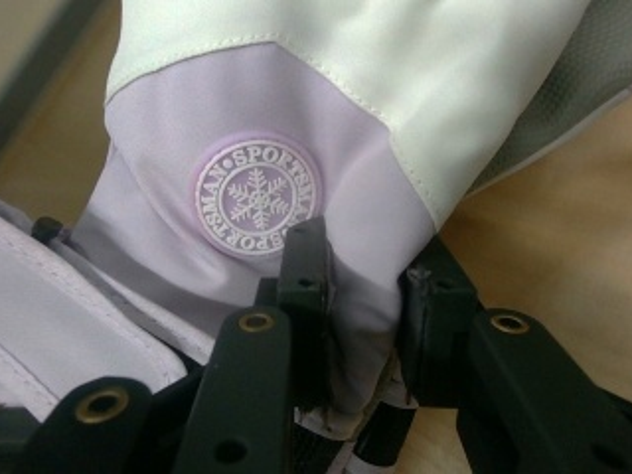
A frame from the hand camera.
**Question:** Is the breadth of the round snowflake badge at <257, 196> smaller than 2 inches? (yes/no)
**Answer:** Yes.

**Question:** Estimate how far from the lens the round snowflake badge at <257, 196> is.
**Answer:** It's about 9.2 centimetres away.

